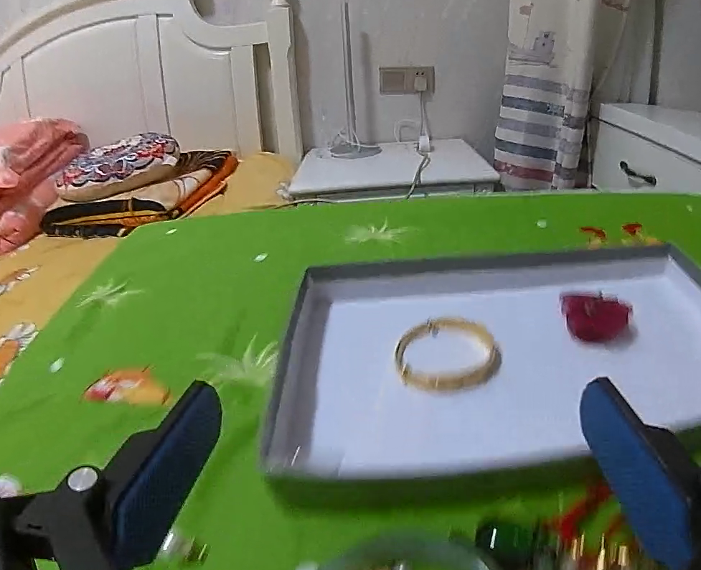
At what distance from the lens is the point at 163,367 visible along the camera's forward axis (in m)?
0.27

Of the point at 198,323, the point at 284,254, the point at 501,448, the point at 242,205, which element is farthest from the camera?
the point at 242,205

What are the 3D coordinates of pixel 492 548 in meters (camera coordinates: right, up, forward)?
(0.053, -0.105, 0.146)

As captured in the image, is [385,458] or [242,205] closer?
[385,458]

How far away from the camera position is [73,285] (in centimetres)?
73.4

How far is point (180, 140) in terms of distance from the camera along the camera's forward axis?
134.3 cm

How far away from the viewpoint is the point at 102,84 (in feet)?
4.04

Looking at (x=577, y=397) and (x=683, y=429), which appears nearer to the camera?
(x=683, y=429)

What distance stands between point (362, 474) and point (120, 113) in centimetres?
152.6

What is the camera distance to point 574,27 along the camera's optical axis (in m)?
0.74

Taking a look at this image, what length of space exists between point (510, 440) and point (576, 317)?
0.309 ft

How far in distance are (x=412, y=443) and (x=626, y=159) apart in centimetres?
80.7

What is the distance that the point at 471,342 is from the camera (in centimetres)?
26.4

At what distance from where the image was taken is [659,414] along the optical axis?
18.8cm

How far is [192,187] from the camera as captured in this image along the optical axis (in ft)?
3.50

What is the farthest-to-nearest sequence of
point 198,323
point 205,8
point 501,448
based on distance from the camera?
point 205,8, point 198,323, point 501,448

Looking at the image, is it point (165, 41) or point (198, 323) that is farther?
point (165, 41)

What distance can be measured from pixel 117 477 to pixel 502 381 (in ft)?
0.68

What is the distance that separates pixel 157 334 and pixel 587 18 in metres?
0.91

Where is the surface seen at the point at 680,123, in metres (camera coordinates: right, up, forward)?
(0.607, 0.297, 0.615)

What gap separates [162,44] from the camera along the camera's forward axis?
1.18m

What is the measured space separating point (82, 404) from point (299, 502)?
16.8cm

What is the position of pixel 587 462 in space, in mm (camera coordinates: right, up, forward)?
(97, -76, 155)
